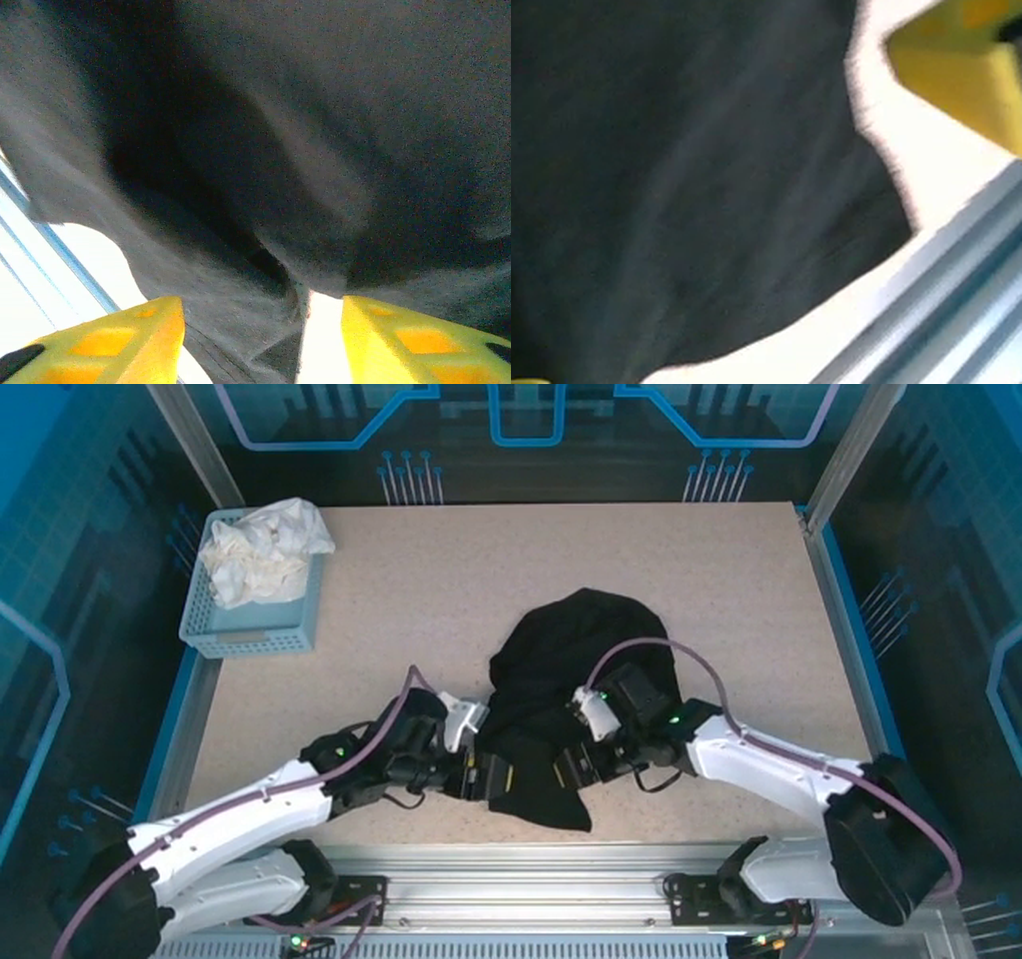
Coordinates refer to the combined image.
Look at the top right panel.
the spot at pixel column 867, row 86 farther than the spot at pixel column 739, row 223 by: 5.8 centimeters.
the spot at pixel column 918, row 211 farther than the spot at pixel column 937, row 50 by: 12.9 centimeters.
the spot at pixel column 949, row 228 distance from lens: 29.1 centimeters.
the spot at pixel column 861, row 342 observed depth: 26.2 centimeters.
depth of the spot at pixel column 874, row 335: 26.6 centimeters.
